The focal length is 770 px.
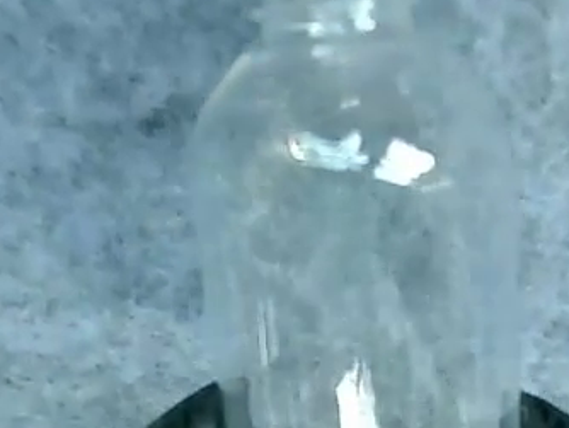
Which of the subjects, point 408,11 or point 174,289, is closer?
point 408,11

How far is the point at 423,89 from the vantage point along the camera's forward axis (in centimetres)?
10.6

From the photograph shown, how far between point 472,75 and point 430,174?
0.050 feet

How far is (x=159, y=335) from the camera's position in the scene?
0.13 metres

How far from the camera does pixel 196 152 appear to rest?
11.8 centimetres

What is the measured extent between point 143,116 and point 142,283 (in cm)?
2.8

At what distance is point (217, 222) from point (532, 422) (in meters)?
0.06

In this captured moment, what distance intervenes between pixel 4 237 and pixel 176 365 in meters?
0.04

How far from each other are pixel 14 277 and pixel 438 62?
7.7 cm

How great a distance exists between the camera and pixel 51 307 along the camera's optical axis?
133 millimetres

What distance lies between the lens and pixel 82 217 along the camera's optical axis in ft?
0.41

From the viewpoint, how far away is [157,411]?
0.453 ft

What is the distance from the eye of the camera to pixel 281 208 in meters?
0.11

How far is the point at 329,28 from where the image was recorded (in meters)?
0.11

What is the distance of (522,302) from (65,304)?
76mm

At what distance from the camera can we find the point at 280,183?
11.3cm

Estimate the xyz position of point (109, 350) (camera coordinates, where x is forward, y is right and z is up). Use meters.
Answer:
(0.135, -0.030, -0.024)

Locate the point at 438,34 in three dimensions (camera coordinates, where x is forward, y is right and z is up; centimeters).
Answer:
(10.7, 2.1, 2.5)

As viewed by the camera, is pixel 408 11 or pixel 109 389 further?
pixel 109 389

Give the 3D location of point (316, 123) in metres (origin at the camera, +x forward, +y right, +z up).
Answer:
(0.109, 0.004, 0.013)

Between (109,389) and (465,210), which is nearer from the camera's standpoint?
(465,210)
